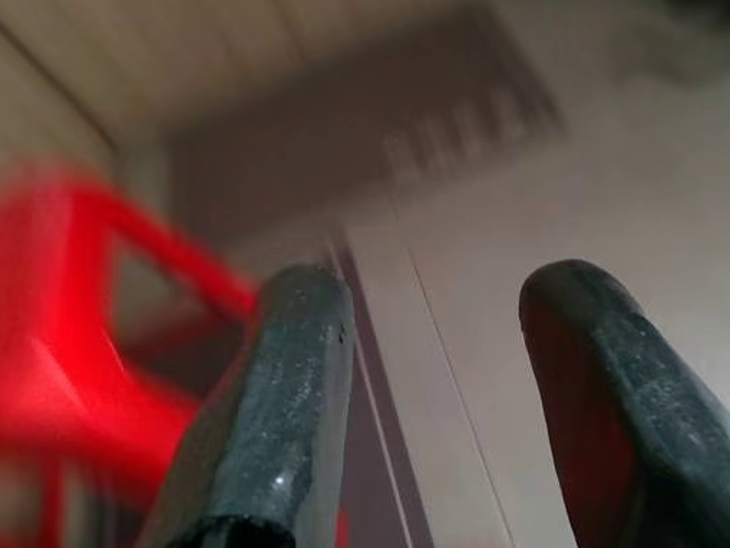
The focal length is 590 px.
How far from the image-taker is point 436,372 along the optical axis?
816 mm

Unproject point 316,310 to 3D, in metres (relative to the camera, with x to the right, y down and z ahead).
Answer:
(-0.006, 0.005, 0.078)

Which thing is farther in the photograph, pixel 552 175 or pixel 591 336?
pixel 552 175

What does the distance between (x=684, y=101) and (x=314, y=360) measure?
99.5 centimetres

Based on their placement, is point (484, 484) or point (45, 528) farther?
point (45, 528)

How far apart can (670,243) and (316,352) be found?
33.51 inches

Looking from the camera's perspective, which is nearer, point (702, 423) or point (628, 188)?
point (702, 423)

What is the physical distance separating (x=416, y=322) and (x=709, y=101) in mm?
569

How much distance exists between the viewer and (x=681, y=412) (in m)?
0.06

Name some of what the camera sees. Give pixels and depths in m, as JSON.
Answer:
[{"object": "blurred red stool", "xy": [40, 398], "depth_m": 0.375}]

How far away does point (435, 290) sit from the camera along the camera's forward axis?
0.87 metres

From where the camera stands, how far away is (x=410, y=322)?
86.7cm

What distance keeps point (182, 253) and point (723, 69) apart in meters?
0.85

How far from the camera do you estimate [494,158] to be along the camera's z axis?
3.144 ft

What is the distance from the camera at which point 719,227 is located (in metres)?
0.78

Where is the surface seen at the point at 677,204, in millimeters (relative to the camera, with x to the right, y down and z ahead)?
(455, -101, 812)

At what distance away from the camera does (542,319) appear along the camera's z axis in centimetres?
9.3

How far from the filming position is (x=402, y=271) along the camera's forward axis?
0.92m
